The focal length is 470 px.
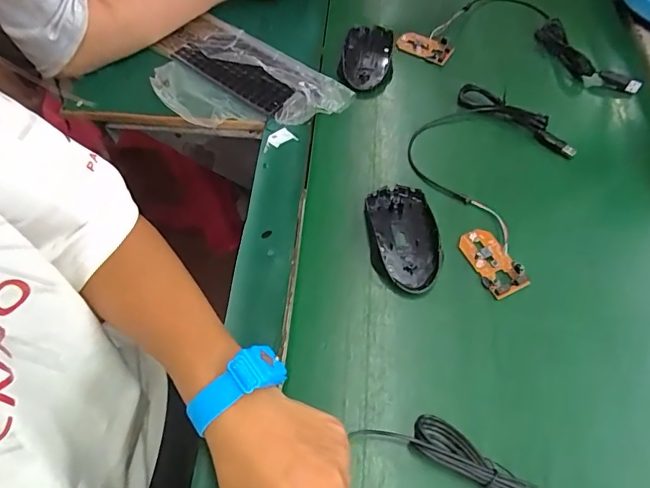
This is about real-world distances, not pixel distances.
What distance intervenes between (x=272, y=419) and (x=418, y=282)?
0.195 m

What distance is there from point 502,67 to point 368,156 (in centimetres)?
21.7

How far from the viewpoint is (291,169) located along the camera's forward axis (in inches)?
19.67

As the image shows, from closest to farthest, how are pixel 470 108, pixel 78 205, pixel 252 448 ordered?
pixel 252 448
pixel 78 205
pixel 470 108

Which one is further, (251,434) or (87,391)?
(87,391)

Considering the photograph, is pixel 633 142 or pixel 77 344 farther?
pixel 633 142

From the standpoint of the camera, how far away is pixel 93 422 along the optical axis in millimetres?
389

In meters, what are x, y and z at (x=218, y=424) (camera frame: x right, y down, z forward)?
(-0.067, 0.114, 0.294)

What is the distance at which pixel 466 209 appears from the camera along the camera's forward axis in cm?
47.4

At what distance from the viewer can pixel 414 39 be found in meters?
0.595

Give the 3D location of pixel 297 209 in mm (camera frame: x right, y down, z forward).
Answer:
(-28, -36, 477)

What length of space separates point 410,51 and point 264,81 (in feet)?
0.648

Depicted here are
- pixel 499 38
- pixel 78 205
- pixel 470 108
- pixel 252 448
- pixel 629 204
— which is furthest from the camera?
pixel 499 38

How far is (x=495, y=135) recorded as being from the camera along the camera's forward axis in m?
0.528

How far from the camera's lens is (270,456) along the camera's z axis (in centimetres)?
28.4

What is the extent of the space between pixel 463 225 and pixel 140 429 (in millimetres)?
387

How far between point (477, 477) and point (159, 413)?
35.6cm

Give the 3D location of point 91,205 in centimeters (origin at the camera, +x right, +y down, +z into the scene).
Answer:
(-17.8, -2.9, 35.0)

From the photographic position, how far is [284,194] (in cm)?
48.2

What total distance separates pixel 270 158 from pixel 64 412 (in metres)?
0.300

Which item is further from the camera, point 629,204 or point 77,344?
point 629,204

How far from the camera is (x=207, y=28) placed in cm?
59.7

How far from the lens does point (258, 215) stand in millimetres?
464
